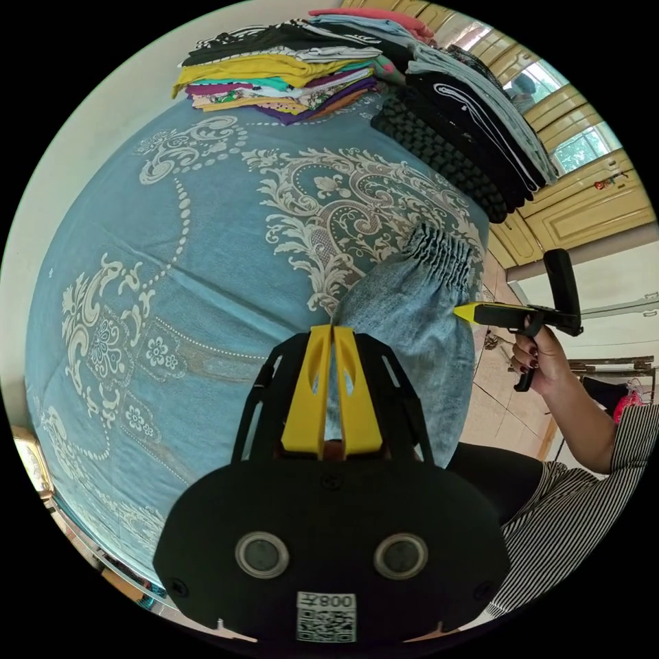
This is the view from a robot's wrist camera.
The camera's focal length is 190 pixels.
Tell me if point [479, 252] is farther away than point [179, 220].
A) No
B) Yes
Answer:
B
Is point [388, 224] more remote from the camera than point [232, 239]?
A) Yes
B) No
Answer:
A
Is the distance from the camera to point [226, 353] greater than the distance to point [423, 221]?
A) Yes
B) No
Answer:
B
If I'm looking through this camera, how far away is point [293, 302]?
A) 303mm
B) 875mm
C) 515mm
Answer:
A
